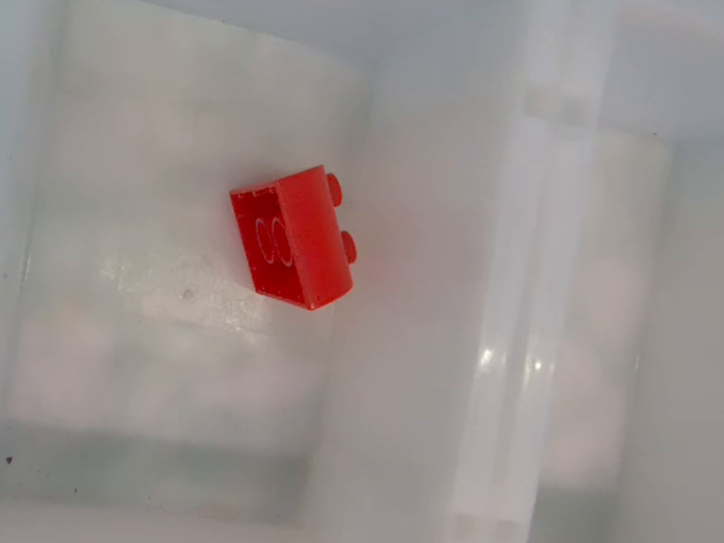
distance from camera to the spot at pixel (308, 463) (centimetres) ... 21.9
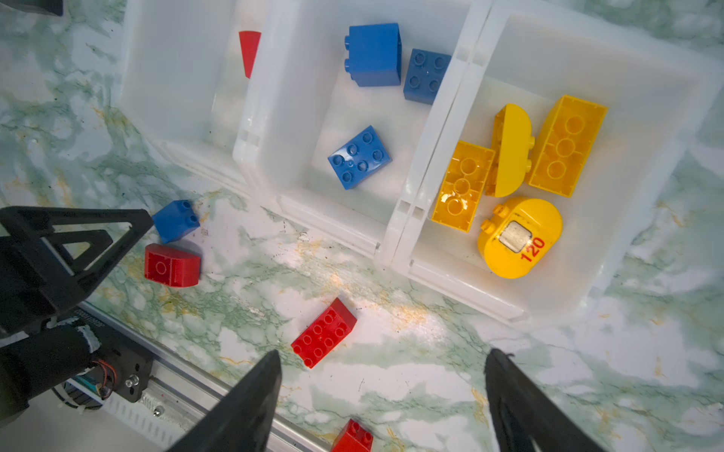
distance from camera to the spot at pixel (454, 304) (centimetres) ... 24.3
